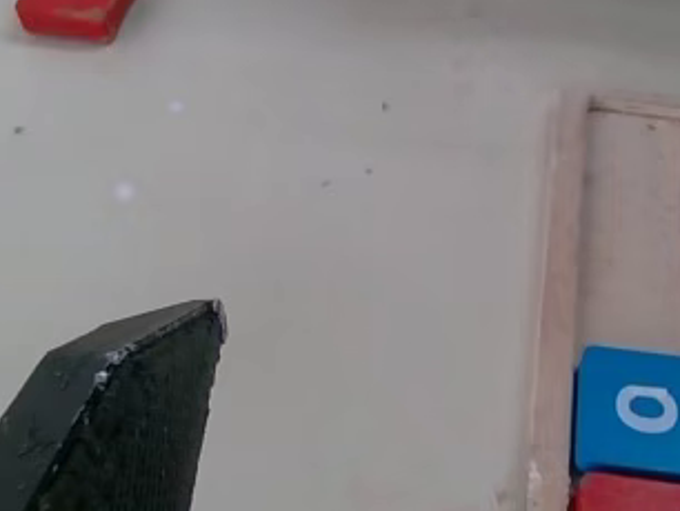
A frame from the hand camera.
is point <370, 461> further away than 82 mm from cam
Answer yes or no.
Yes.
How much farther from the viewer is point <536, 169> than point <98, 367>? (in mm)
168 mm more distance.
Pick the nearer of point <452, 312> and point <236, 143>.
Point <452, 312> is nearer the lens.
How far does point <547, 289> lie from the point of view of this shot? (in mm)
Depth: 217 mm.
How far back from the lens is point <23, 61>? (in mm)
Approximately 282 mm.
